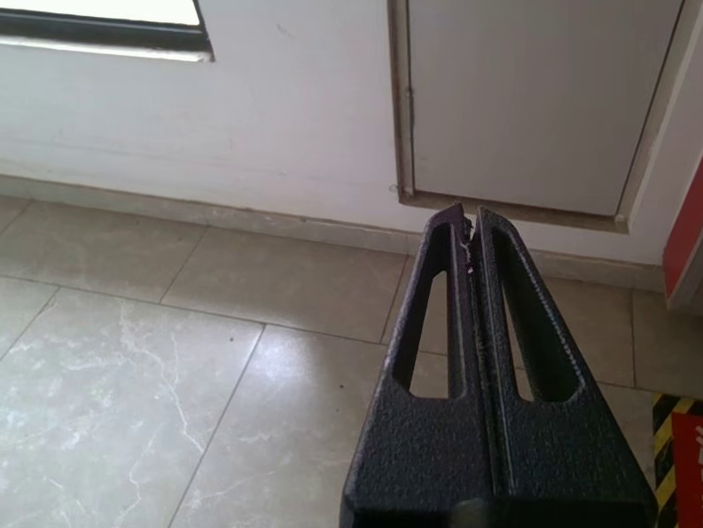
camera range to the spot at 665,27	0.98 m
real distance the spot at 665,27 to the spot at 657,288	0.65 m
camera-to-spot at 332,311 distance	1.45 m
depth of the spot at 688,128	1.07 m
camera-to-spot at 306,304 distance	1.48 m
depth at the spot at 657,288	1.36 m
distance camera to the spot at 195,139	1.48 m
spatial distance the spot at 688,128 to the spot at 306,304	0.96 m
